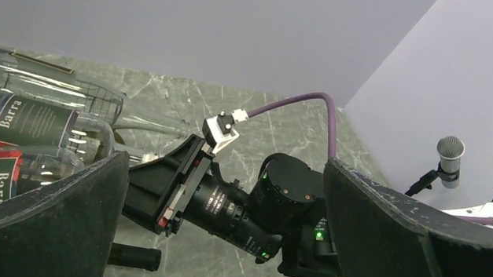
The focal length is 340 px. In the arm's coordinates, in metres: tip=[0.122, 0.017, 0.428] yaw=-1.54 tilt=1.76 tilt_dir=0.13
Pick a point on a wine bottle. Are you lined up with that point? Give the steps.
Wine bottle: at (5, 118)
Where the gripper would land, going straight down: below the image
Error right in the image ~ -0.170 m
Error up in the image ~ 0.189 m
Image right, in the arm's axes = (cos(yaw), sin(yaw)) = (cos(-1.54), sin(-1.54)) = (0.031, -1.000)
Image up, in the arm's axes = (-sin(yaw), cos(yaw)) = (1.000, 0.031)
Move = error right * image right + error up * image up = -0.170 * (0.031, -1.000) + 0.189 * (1.000, 0.031) = (0.184, 0.176) m
Target = tip + move = (0.122, 0.017) + (0.184, 0.176) = (0.306, 0.193) m
Distance to move = sqrt(0.184**2 + 0.176**2) = 0.255 m
Lined up (within 0.02 m)? 0.255 >= 0.02, so no
